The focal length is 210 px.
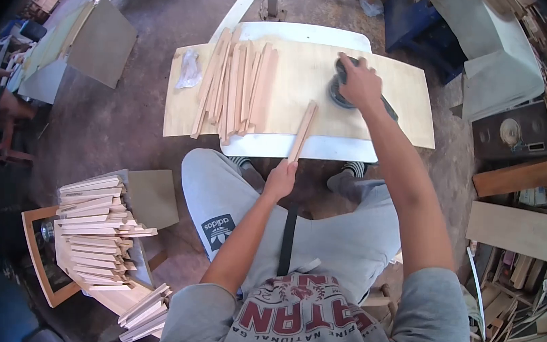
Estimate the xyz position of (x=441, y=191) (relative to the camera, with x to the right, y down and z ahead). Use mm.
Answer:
(1147, 107, 1086)

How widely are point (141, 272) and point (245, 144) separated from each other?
55.5 centimetres

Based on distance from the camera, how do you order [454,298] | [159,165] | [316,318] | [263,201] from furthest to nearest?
[159,165] > [263,201] > [316,318] > [454,298]

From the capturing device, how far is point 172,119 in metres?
0.599

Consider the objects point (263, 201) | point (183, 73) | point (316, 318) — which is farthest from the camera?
point (183, 73)

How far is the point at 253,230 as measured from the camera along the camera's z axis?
0.435 metres

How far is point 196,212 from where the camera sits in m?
0.488

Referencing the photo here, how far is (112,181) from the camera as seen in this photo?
1.738 ft

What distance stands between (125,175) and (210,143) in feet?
1.850

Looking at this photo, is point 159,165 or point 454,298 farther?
point 159,165

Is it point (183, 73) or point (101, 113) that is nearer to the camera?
point (183, 73)

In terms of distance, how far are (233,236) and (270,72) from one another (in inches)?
19.27

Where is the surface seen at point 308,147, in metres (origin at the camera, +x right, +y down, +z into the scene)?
(0.102, -0.068, 0.596)

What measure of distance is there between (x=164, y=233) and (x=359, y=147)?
107.1 cm

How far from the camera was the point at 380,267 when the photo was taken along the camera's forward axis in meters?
0.456

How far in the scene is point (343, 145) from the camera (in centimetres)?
61.6

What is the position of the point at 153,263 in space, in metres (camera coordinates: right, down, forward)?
(-0.729, 0.538, 1.011)

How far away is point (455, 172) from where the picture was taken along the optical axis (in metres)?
1.087

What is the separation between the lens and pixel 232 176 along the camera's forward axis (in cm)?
52.4

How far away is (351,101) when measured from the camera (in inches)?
16.76

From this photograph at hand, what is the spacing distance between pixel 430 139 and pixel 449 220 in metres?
0.992

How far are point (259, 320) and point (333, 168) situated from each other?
88.6 centimetres
